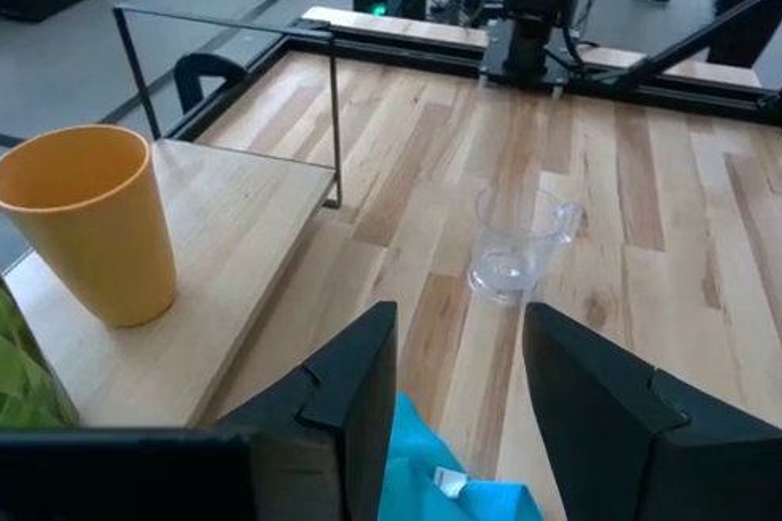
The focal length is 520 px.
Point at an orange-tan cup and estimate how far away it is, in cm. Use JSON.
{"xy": [70, 184], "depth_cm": 33.3}
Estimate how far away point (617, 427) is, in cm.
6.8
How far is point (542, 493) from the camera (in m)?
0.347
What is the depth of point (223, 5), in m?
3.283
